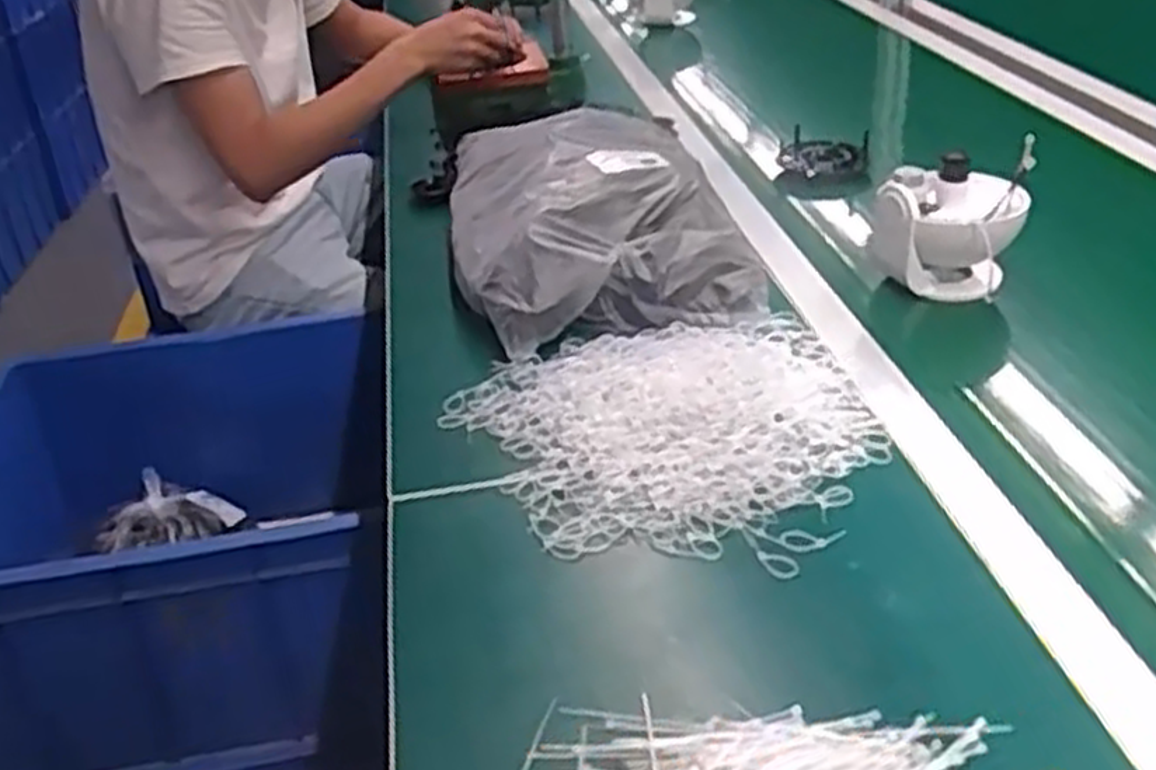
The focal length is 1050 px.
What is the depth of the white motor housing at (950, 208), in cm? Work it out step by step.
Edge pixels: (951, 152), (950, 303)
Actual size ≈ 12.7 cm
Apparent size = √((951 − 950)² + (303 − 152)²) = 151 px
Distance from the camera = focal length × actual size ÷ apparent size = 1050 × 12.7 ÷ 151 = 88.3 cm
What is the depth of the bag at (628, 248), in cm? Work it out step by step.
Edge pixels: (453, 277), (770, 277)
Actual size ≈ 29.8 cm
Apparent size = 770 − 453 = 317 px
Distance from the camera = focal length × actual size ÷ apparent size = 1050 × 29.8 ÷ 317 = 98.7 cm
